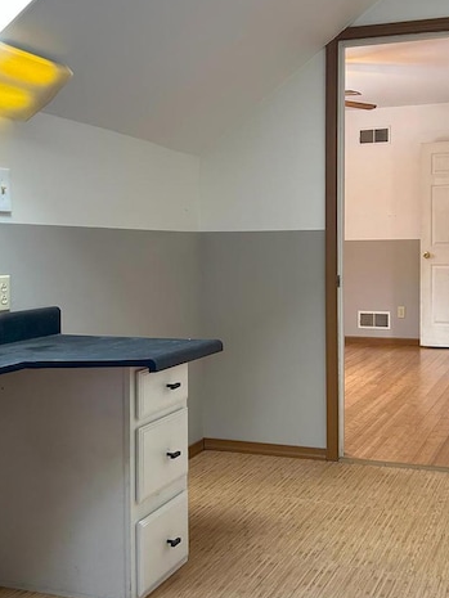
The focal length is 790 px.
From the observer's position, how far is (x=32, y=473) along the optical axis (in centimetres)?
250

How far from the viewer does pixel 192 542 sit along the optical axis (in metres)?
2.91

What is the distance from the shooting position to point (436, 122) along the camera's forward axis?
316 inches

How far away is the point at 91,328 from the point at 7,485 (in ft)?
2.59

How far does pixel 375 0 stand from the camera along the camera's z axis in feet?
12.3

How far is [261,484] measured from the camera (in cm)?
361

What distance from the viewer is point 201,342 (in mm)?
2520

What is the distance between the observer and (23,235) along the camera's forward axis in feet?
8.98

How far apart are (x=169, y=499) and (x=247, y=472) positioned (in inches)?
50.2

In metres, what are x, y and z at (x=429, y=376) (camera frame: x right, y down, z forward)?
(1.66, 0.62, 6.35)

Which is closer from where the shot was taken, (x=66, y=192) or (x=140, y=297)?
(x=66, y=192)

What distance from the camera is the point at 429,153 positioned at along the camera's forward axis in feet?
25.8

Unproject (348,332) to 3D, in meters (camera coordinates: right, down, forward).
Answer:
(1.33, 0.36, 8.45)

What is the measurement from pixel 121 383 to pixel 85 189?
3.35 ft

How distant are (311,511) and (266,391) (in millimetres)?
934

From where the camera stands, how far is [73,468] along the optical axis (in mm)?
2438

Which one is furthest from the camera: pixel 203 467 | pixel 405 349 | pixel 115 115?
pixel 405 349

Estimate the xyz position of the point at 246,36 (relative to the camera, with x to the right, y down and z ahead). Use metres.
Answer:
(0.09, -1.11, 3.28)

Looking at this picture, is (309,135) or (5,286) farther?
(309,135)

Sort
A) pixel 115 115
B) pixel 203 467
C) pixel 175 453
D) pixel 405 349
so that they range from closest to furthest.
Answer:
1. pixel 175 453
2. pixel 115 115
3. pixel 203 467
4. pixel 405 349

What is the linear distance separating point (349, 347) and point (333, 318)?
14.3ft

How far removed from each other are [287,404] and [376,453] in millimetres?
530
